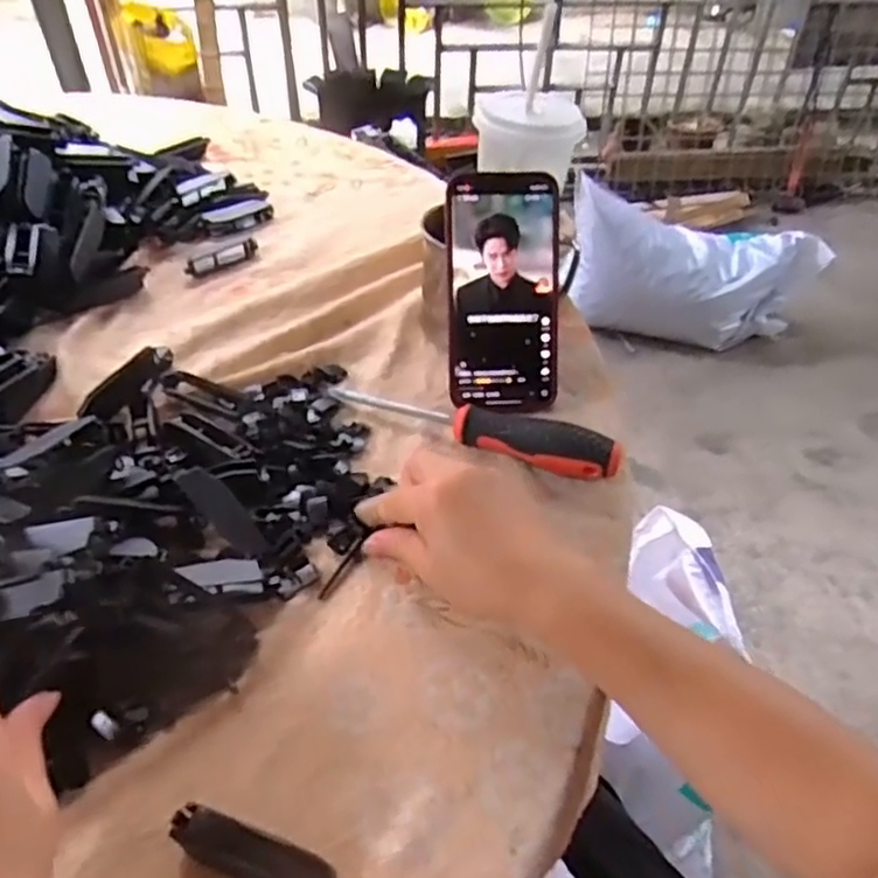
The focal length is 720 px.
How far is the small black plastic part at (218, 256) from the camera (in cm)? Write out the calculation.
Opposite edges: (185, 272), (258, 245)
Actual size across the view ≈ 6.8 cm
Size in pixels = √((258 − 185)² + (272 − 245)²) = 78 px
Depth = focal length × actual size ÷ size in pixels = 720 × 6.8 ÷ 78 = 62.8 cm
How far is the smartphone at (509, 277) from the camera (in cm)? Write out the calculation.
Opposite edges: (502, 173), (502, 410)
Actual size across the view ≈ 16.2 cm
Size in pixels = 410 − 173 = 237 px
Depth = focal length × actual size ÷ size in pixels = 720 × 16.2 ÷ 237 = 49.2 cm
